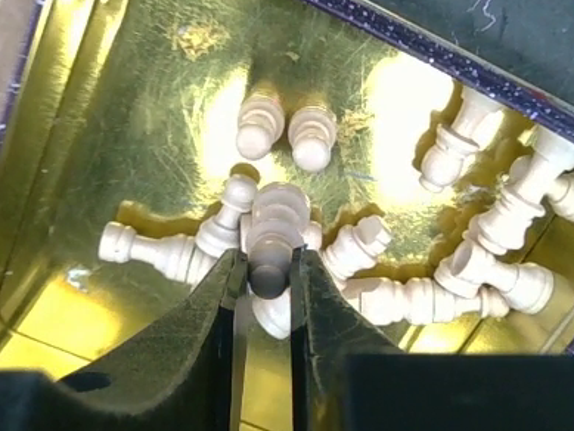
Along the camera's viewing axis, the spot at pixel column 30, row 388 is 3.6 cm out.
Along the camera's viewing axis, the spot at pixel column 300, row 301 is 10.9 cm out.
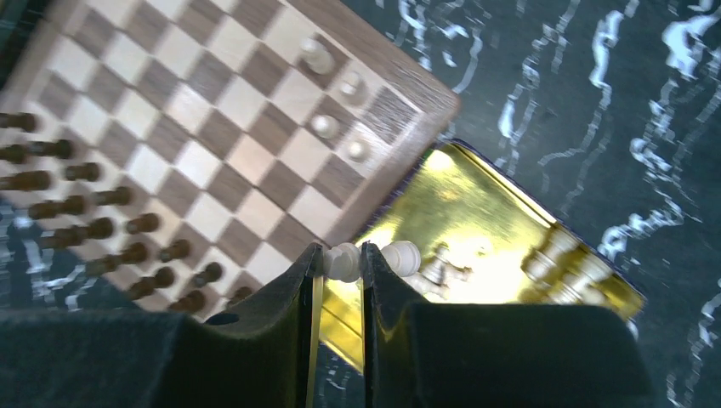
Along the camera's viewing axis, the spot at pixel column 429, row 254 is 29.3 cm out.
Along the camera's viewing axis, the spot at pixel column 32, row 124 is 28.7 cm out.
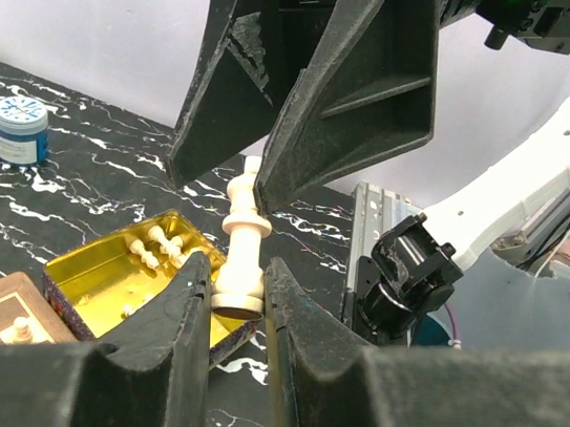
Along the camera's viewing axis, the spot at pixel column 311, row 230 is 67.6 cm out.
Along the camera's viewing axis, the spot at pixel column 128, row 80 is 75.0 cm out.
